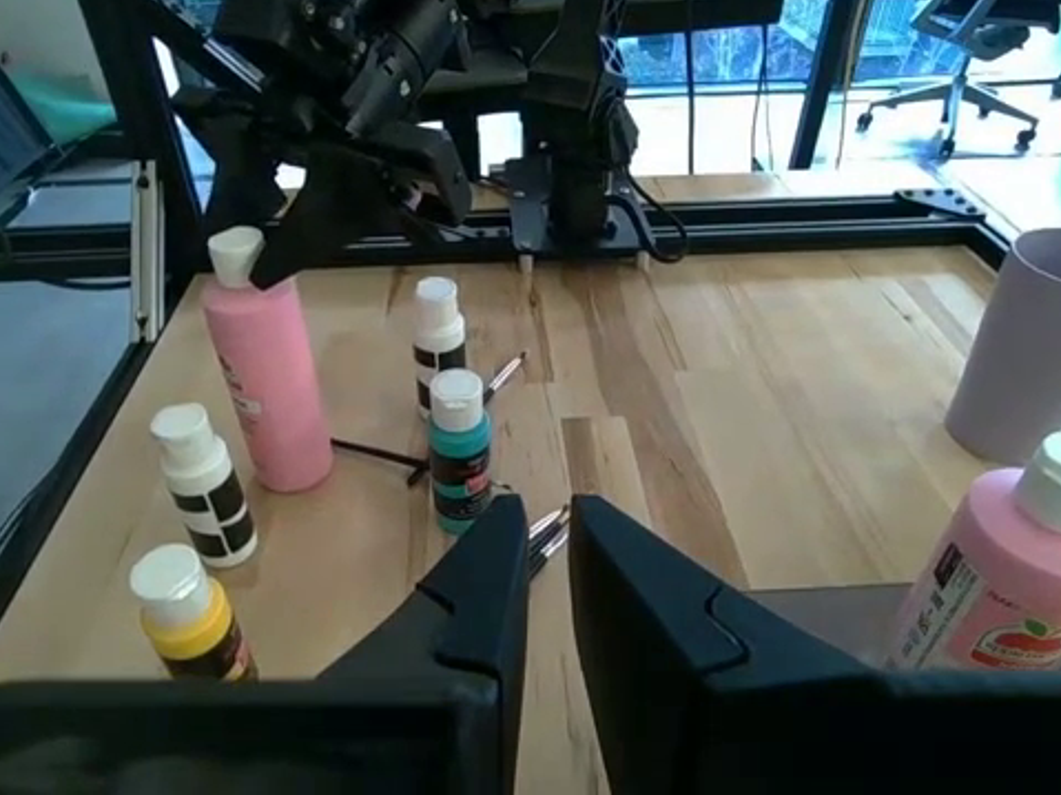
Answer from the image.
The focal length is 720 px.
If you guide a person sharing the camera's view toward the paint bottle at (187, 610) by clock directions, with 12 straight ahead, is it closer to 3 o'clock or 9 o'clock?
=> 9 o'clock.
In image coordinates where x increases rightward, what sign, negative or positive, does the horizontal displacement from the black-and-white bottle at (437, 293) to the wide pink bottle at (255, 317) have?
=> Negative.
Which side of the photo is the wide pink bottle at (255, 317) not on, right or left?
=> Right.
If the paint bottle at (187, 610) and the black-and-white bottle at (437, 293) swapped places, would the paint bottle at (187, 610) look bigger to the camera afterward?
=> No.
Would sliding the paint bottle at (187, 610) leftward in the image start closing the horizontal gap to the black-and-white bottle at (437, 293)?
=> No.
